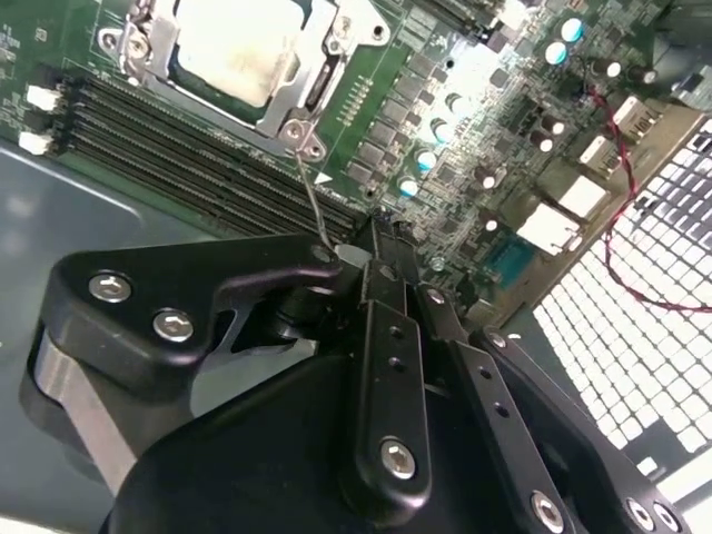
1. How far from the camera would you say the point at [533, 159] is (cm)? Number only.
20.2
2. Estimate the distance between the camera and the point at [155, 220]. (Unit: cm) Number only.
21.0
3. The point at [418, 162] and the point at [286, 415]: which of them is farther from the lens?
point at [418, 162]
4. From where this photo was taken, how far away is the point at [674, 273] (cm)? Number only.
14.3
